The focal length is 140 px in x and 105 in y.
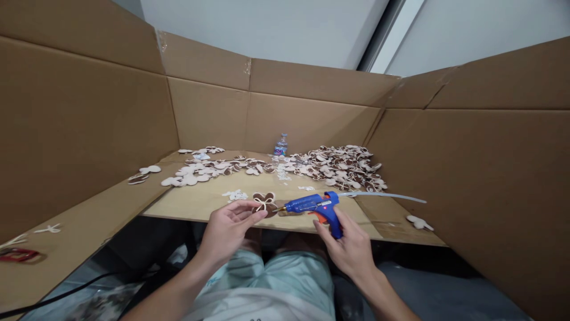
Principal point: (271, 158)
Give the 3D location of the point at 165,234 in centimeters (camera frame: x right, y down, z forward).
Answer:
(-60.0, 56.7, 78.9)

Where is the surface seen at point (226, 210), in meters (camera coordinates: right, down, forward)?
(-0.076, 0.115, 0.235)

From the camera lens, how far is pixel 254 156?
2.772ft

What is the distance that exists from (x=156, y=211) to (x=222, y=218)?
29.3 cm

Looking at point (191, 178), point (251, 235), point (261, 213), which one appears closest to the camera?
point (261, 213)

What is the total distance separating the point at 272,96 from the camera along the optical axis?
0.748 metres

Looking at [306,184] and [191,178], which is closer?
[191,178]

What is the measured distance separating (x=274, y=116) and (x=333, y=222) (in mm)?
727

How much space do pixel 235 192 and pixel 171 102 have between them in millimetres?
603

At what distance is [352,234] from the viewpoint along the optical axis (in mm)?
219

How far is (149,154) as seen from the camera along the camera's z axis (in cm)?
59.4

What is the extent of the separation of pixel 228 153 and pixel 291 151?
384mm

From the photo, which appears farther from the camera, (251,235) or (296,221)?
(251,235)

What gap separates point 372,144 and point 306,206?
76.6 centimetres

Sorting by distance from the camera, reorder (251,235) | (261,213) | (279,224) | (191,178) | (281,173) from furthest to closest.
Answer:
(281,173) > (191,178) > (251,235) > (279,224) > (261,213)

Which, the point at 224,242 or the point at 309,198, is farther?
the point at 309,198

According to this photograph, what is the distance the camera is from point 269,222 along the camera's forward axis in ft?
1.245

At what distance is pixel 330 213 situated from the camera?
0.251 m

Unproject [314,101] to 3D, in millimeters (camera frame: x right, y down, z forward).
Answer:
(229, -414, 763)

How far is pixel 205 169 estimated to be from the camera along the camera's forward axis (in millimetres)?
586

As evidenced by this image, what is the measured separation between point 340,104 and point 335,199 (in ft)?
2.440

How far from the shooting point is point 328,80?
0.697m

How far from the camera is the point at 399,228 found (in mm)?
417
